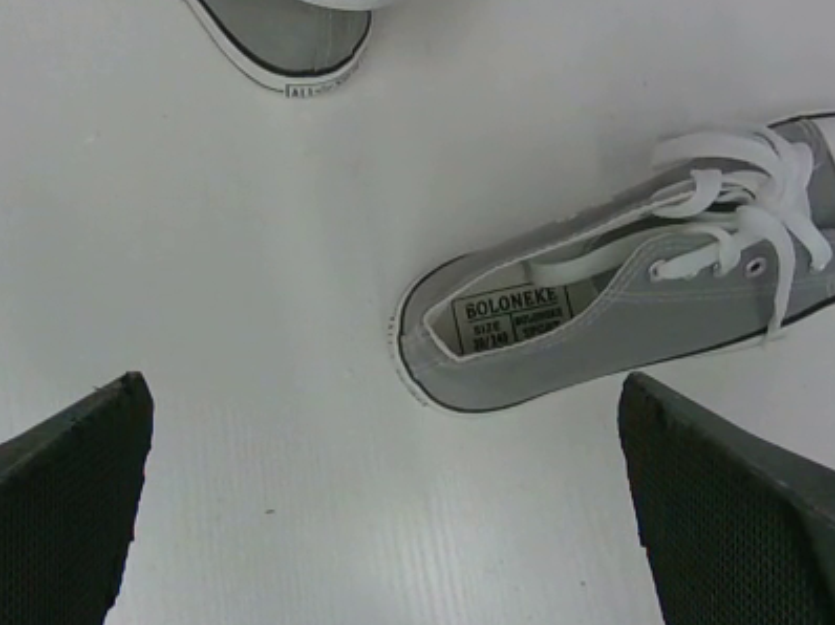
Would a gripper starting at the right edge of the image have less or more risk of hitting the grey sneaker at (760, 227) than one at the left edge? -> More.
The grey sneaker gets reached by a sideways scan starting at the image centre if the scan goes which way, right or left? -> Right.
